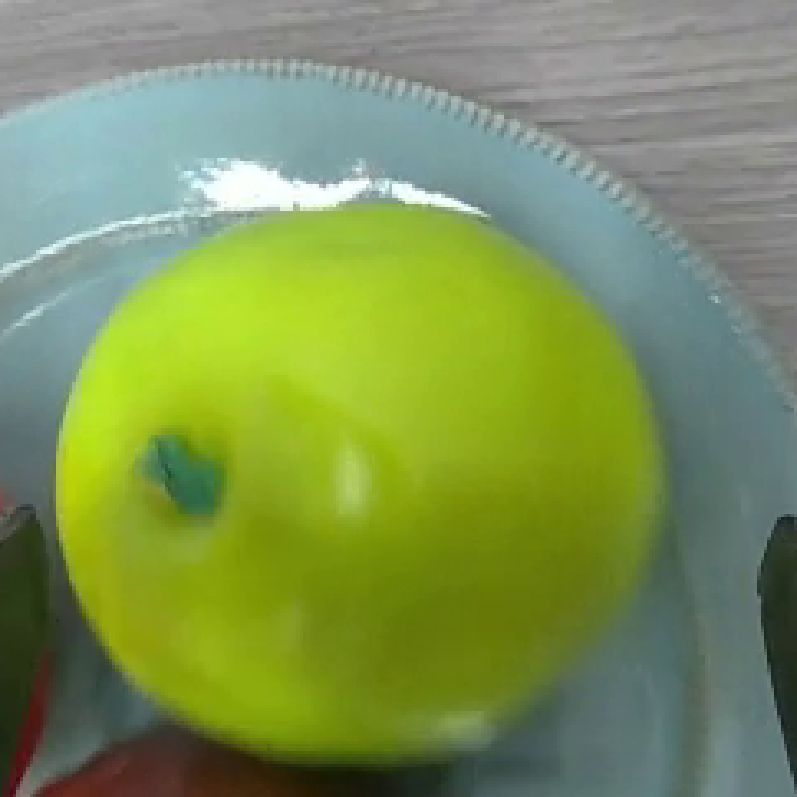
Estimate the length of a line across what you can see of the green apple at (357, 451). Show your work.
Actual span ≈ 7.1 cm
Endpoints: (330, 210), (392, 763)
Span in the image = √((392 - 330)² + (763 - 210)²) = 556 px
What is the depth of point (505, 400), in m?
0.154
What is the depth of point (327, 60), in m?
0.245
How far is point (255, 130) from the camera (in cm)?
22.4
